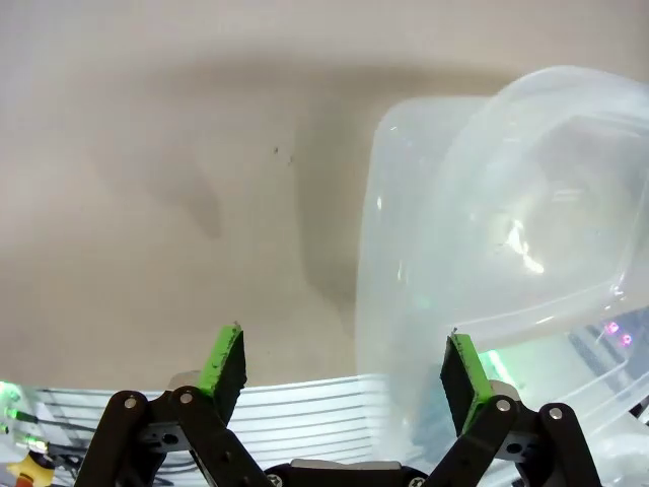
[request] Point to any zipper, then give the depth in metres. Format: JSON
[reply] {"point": null, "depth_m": null}
